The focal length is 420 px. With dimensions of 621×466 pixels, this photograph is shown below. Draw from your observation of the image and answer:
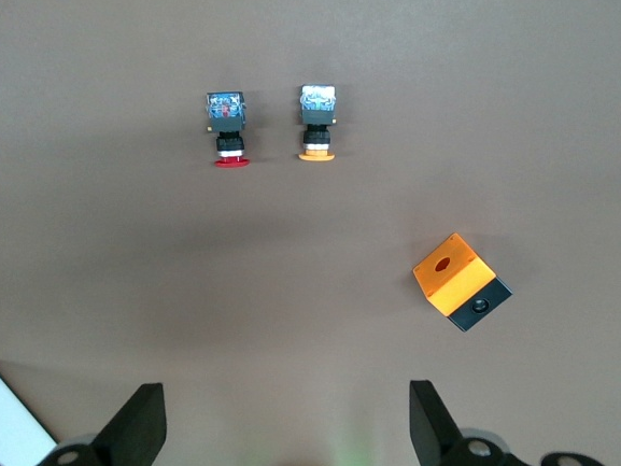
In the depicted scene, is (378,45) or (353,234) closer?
(378,45)

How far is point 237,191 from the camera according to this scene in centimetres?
48.6

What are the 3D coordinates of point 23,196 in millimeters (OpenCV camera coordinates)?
(-337, -43, 487)

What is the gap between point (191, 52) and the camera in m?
0.432

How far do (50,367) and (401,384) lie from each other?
0.493 meters

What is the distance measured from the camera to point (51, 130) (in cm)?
46.1

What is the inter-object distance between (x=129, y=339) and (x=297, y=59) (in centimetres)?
41.7

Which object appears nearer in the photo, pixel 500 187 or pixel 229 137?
pixel 229 137

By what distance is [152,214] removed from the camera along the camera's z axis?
19.52 inches

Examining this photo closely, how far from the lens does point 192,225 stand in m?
0.501

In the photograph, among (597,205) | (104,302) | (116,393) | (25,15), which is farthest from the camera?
(116,393)

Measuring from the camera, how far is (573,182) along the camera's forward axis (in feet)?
1.582

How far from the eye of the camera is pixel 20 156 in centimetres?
47.1

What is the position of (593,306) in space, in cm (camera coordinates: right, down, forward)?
(37.5, 9.7, 54.2)

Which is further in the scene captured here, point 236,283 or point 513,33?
point 236,283

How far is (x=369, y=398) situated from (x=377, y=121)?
1.277 feet

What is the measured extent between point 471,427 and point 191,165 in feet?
1.798

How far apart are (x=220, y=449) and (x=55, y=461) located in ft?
1.976

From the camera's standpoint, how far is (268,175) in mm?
479

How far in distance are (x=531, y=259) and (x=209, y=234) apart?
1.318 feet

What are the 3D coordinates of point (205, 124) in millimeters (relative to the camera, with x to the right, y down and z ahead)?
(-116, -119, 459)

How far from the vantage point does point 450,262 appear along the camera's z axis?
1.547ft

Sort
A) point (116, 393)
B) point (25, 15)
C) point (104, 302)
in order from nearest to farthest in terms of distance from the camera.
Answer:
1. point (25, 15)
2. point (104, 302)
3. point (116, 393)
